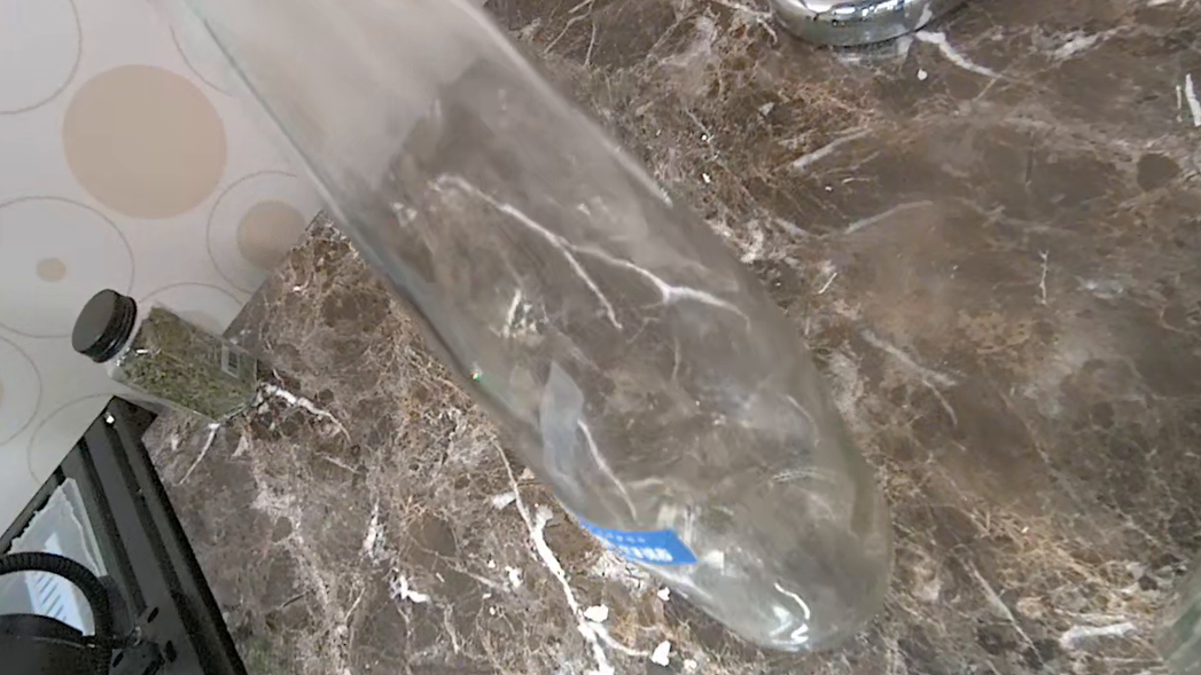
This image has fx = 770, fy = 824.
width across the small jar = 5.4 cm
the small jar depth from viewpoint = 50.5 cm
